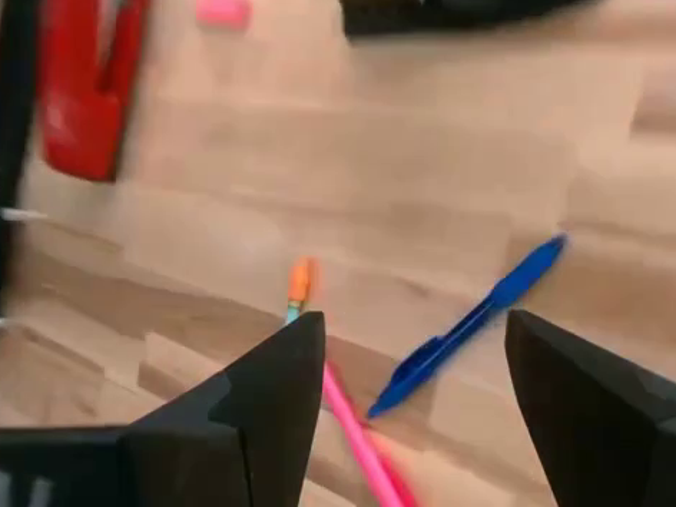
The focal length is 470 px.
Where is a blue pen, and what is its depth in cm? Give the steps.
Position in the image: (414, 371)
Edges: (369, 412), (565, 238)
Size in the image = sqrt((565 - 369)**2 + (412 - 238)**2) = 262 px
Physical size ~ 13.7 cm
Distance from the camera = focal length * physical size / size in the image = 470 * 13.7 / 262 = 24.6 cm
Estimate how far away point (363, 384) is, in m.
0.260
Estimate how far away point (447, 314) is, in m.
0.241
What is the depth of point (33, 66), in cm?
43.3
